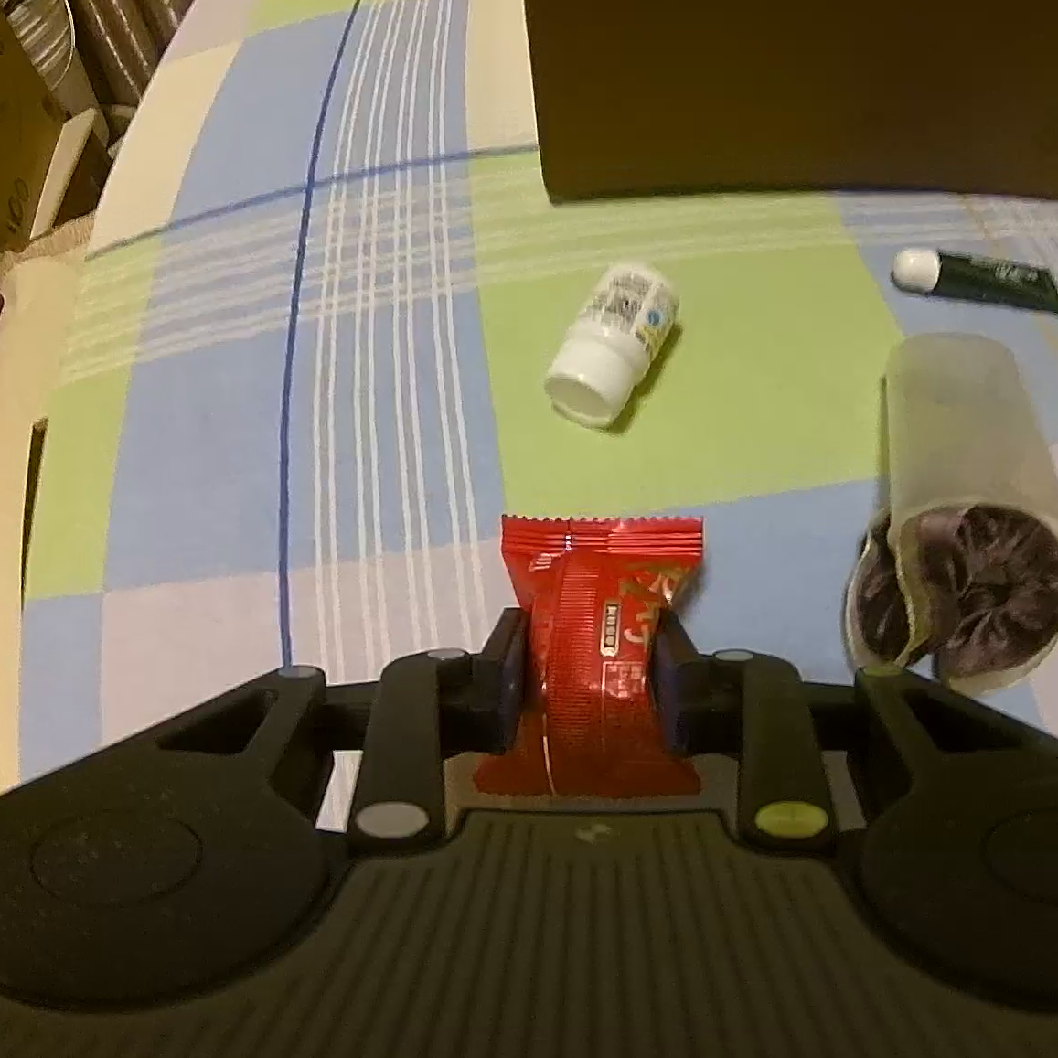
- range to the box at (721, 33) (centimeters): 18.6
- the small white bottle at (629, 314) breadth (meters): 0.026
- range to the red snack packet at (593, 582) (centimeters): 14.8
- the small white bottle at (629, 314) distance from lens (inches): 7.8
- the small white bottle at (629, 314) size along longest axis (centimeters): 5.3
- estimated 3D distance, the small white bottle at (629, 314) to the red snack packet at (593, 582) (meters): 0.087
